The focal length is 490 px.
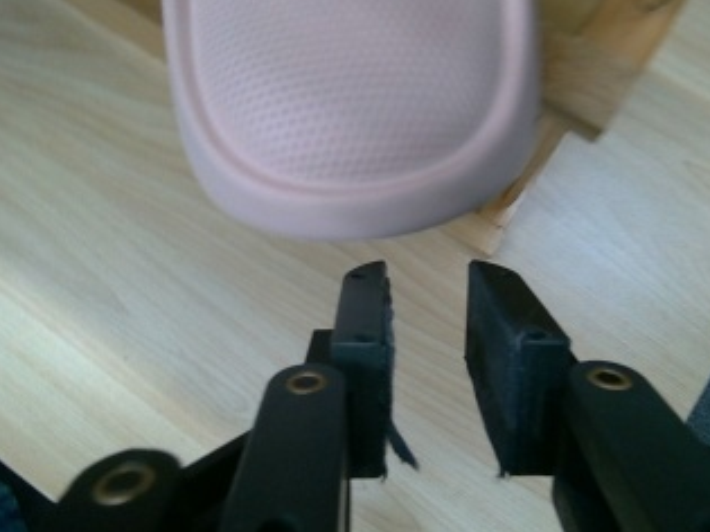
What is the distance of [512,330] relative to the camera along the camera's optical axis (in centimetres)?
7.5

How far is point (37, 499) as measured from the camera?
0.375 meters

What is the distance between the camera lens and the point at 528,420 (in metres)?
0.075

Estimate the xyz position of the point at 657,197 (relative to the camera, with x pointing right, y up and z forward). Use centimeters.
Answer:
(19.6, 4.5, 30.4)

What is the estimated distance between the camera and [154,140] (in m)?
0.351

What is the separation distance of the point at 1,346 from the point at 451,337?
0.298 m

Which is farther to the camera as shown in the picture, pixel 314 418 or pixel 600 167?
pixel 600 167

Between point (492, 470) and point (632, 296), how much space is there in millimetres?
139

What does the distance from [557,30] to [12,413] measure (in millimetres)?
379

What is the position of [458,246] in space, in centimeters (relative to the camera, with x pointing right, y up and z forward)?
(6.8, 1.2, 31.5)

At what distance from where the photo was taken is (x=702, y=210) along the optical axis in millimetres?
300

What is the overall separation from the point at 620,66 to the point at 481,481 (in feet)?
0.813

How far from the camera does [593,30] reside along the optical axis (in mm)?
130

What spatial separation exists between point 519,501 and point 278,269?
0.208m

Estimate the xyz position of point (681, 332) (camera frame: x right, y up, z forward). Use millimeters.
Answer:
(204, -41, 291)

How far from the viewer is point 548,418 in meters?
0.074

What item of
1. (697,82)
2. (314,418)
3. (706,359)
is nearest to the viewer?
(314,418)

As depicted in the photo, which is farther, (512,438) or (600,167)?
(600,167)

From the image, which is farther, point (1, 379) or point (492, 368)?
point (1, 379)

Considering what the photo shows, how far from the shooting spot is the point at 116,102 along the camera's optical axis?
1.176 feet

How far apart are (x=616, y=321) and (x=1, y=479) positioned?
0.448 meters

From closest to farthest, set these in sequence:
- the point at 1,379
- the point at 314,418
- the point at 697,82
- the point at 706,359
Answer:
the point at 314,418 < the point at 706,359 < the point at 697,82 < the point at 1,379

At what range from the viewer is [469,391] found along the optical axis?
0.986 feet
